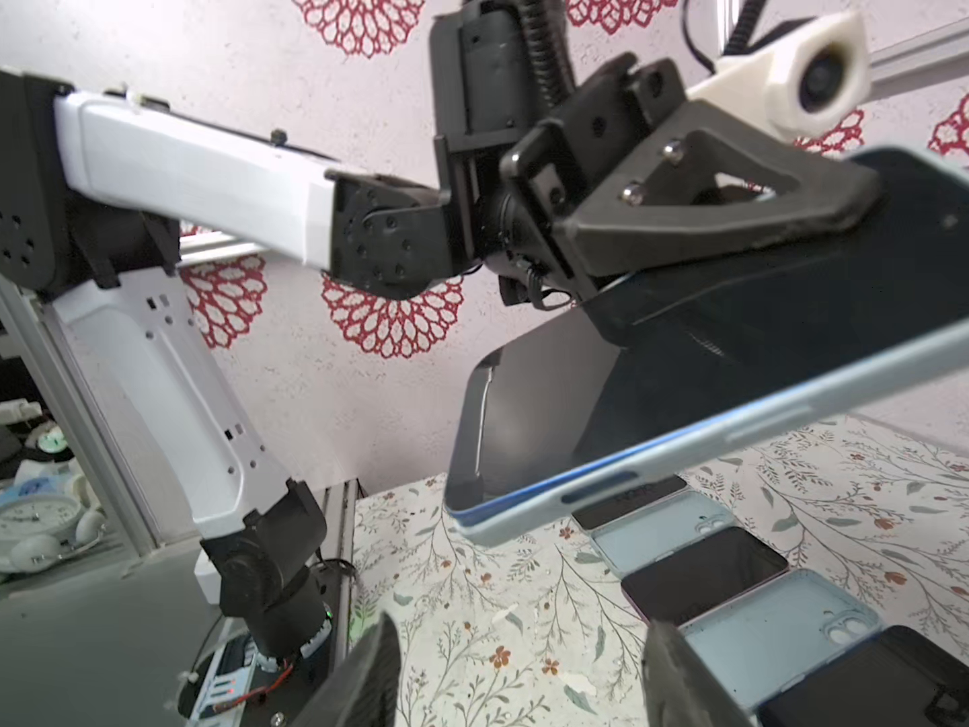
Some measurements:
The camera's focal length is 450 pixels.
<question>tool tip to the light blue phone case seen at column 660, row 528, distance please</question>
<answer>It measures 44.8 cm.</answer>
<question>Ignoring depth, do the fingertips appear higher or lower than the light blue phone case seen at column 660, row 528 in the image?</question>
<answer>The fingertips are lower in the image.</answer>
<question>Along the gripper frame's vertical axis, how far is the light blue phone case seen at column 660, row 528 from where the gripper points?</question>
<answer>Go 26.3 cm down.</answer>
